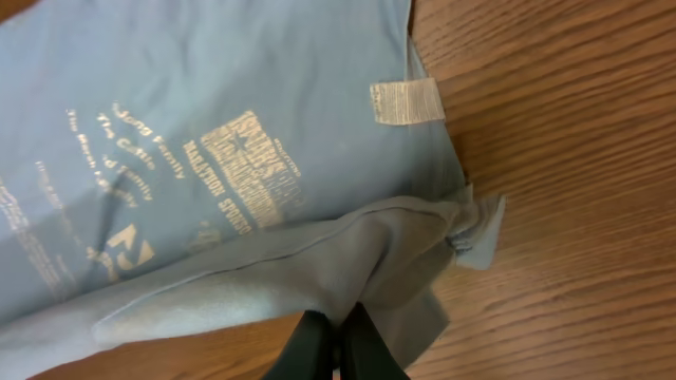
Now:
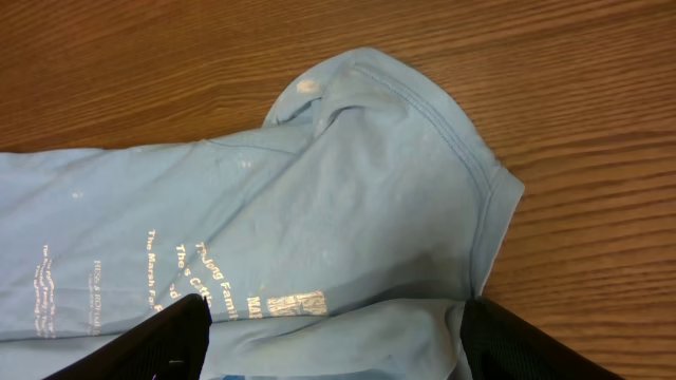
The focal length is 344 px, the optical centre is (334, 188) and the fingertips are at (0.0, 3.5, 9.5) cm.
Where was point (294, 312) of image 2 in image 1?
[232, 144]
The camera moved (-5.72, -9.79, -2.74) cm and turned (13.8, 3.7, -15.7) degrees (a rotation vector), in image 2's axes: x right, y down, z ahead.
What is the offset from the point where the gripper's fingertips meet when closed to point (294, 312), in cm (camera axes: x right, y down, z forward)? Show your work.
Same point in image 1: (232, 144)
Lens distortion: small
Corrected for the turn = (232, 144) rotated by (-13.8, -3.7, 15.7) degrees = (213, 197)
Shift in y = 197 - 312 = -115 px
Pixels from centre = 197 - 188 = 9 px
Depth = (focal length * move down - pixels from centre * move ahead) / shift = (344 * (-9.79) - 9 * (-2.74)) / (-115) = (-3367.76 - (-24.66)) / (-115) = -3343.1 / (-115) = 29.1 cm
Right of the camera: about -3.5 cm
Down from the camera: about 10.6 cm
Offset = (right, down, depth) - fingertips = (-3.5, 10.6, 29.1) - (0.0, 3.5, 9.5) = (-3.5, 7.1, 19.6) cm
Between the fingers? no
